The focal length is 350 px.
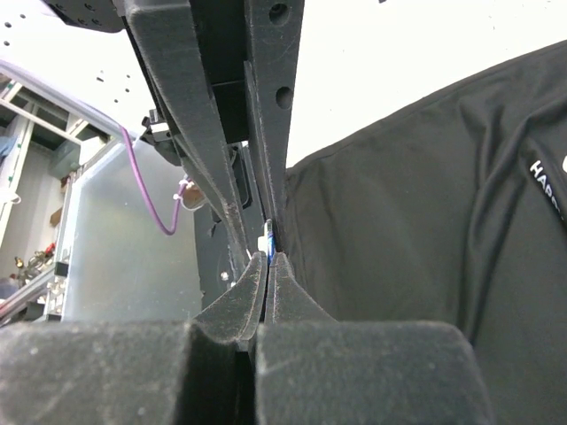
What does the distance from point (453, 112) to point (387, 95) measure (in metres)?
0.09

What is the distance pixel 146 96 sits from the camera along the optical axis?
42.4cm

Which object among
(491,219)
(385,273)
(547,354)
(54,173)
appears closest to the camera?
(547,354)

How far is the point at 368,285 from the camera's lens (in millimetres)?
345

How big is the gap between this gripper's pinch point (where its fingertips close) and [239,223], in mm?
27

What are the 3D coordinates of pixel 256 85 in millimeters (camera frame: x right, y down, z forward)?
(-12, -52, 140)

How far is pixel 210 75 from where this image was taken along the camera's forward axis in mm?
153

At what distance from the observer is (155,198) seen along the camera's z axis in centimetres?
64.2

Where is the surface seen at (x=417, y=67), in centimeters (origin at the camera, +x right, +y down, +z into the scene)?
(15.6, -17.4, 40.9)

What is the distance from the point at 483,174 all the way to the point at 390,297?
0.14 m

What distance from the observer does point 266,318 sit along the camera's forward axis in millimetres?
82

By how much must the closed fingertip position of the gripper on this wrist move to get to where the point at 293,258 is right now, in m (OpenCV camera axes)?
(0.015, 0.033, 0.259)

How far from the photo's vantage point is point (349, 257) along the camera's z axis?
36.8 cm

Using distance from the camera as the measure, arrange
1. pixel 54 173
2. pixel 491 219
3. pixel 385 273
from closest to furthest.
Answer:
1. pixel 491 219
2. pixel 385 273
3. pixel 54 173

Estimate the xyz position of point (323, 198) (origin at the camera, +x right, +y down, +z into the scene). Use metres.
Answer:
(0.045, -0.019, 0.416)

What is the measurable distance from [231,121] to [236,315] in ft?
0.41

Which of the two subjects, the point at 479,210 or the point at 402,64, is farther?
the point at 402,64

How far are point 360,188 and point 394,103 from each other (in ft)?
0.37

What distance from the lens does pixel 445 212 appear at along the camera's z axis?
328 millimetres

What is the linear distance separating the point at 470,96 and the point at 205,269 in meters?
0.39

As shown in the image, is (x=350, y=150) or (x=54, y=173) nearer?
(x=350, y=150)

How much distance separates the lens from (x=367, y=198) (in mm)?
382

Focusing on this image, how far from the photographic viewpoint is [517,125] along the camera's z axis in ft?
1.03

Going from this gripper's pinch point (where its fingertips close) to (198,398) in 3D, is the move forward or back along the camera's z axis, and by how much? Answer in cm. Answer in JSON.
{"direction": "back", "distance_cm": 10.8}

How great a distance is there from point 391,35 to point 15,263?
8.780 feet

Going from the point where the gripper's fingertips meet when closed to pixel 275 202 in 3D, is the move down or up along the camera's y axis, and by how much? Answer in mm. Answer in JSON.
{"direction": "up", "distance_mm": 25}
